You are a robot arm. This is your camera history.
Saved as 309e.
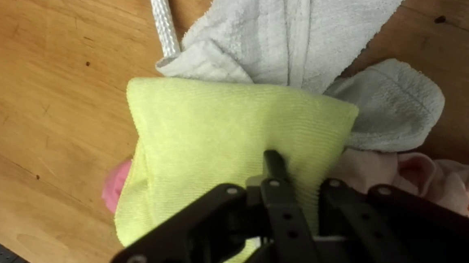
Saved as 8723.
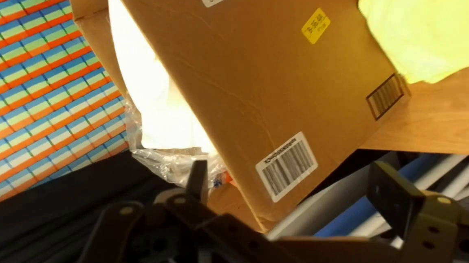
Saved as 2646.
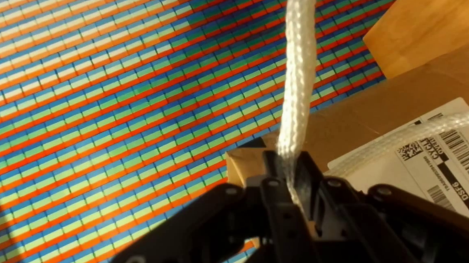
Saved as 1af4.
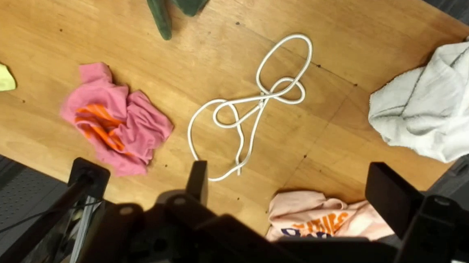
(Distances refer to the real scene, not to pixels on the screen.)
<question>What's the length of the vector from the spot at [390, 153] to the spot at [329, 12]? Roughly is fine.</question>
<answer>268mm</answer>
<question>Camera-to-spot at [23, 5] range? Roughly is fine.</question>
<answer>491mm</answer>
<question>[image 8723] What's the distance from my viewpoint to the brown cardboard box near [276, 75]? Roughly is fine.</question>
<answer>357mm</answer>
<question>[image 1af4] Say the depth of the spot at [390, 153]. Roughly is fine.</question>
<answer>529mm</answer>
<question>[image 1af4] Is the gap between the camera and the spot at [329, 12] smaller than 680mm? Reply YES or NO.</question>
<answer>YES</answer>
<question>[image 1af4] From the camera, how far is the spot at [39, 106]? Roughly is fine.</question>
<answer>569mm</answer>
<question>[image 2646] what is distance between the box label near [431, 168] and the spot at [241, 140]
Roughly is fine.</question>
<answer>489mm</answer>
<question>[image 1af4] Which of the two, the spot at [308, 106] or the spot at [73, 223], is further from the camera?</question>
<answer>the spot at [73, 223]</answer>
